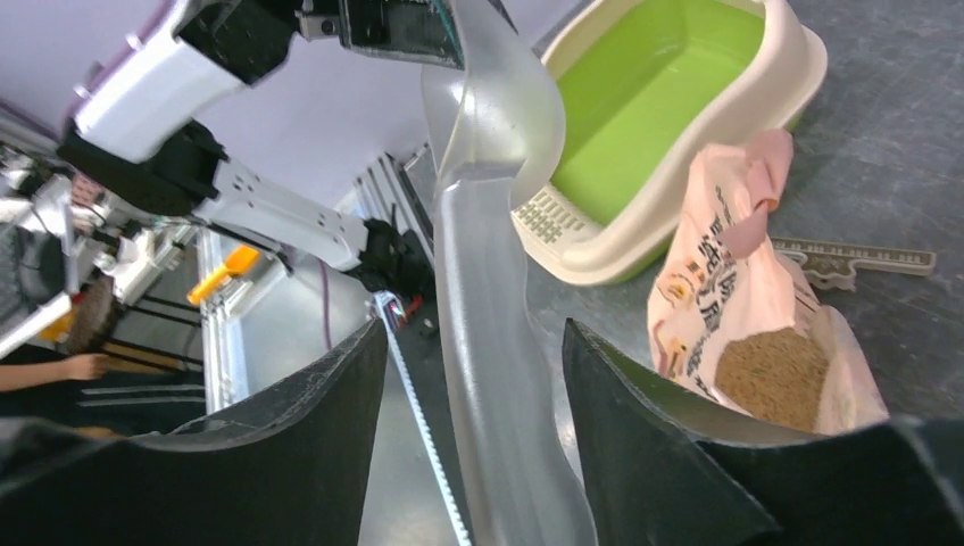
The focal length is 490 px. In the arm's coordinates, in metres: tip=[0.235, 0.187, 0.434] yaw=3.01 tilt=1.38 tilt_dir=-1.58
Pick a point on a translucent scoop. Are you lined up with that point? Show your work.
Translucent scoop: pixel (493, 105)
Spot straight below the gripper: (711, 456)
Offset right in the picture ≈ 0.020 m (measured in the arm's xy plane; from this camera angle, the point appears left of the landing spot)
Offset up in the picture ≈ 0.066 m
Picture right, in the arm's axes = (cos(yaw), sin(yaw)) = (cos(3.01), sin(3.01)) = (-0.991, 0.131)
Picture up, in the arm's axes = (-sin(yaw), cos(yaw)) = (-0.131, -0.991)
Move = offset right × picture right + offset up × picture up = 0.020 × (-0.991, 0.131) + 0.066 × (-0.131, -0.991) = (-0.028, -0.063) m
Goal = tip + move = (0.235, 0.187) + (-0.028, -0.063) = (0.207, 0.124) m
Distance to move = √((-0.028)² + (-0.063)²) = 0.069 m
Lined up (within 0.02 m)? 0.069 ≥ 0.02, so no
